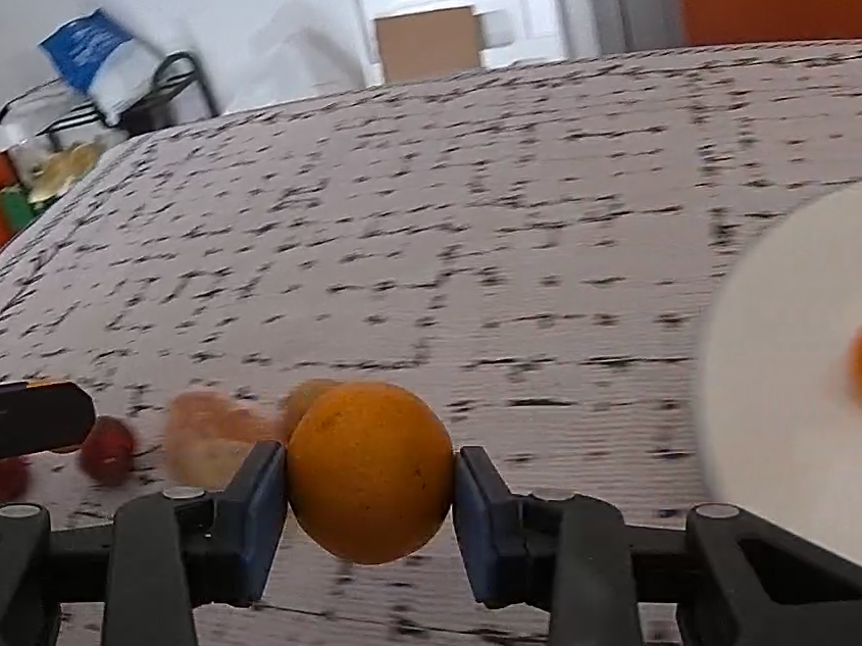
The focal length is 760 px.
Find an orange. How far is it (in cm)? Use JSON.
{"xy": [366, 458], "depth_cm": 11.9}
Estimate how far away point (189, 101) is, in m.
1.94
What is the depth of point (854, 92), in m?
0.34
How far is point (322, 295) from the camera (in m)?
0.32
